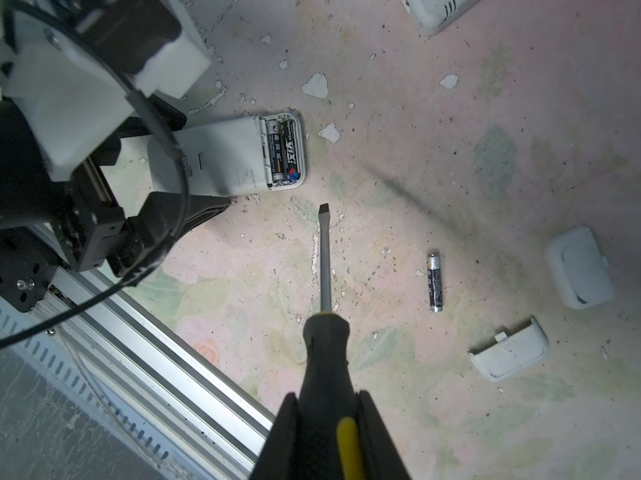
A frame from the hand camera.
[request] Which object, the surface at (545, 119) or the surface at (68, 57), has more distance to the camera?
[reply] the surface at (545, 119)
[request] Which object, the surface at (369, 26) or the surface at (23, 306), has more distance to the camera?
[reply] the surface at (23, 306)
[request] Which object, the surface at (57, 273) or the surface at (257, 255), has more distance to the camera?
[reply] the surface at (57, 273)
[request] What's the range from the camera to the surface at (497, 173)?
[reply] around 8.1 inches
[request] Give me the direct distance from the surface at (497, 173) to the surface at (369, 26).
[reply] around 5.6 inches
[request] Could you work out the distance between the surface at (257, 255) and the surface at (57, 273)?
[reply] around 8.6 inches
